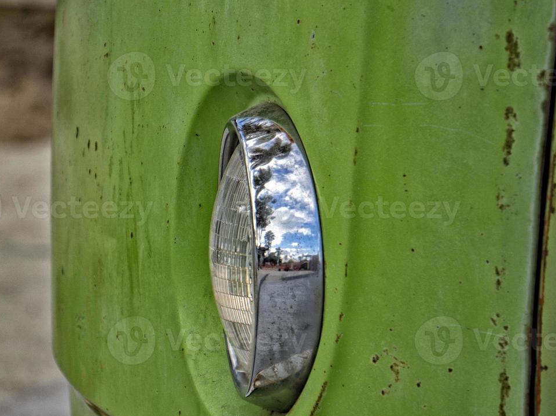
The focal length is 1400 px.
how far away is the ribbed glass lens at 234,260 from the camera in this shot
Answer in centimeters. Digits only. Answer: 93.0
